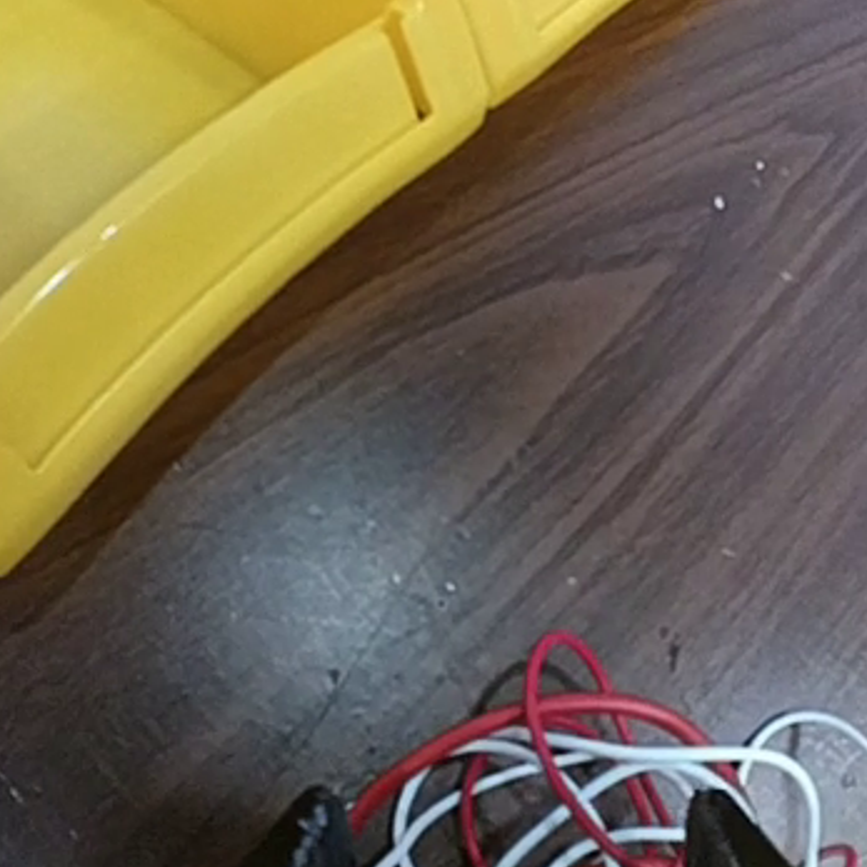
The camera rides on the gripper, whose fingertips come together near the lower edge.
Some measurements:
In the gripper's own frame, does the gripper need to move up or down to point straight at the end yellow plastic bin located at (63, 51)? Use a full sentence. To aim directly at the end yellow plastic bin located at (63, 51), the end effector must shift, in its own frame, up.
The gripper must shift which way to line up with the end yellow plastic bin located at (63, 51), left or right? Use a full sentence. Horizontally, the end yellow plastic bin located at (63, 51) is offset from the gripper to the left.
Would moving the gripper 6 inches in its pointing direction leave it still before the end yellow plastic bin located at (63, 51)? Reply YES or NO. NO
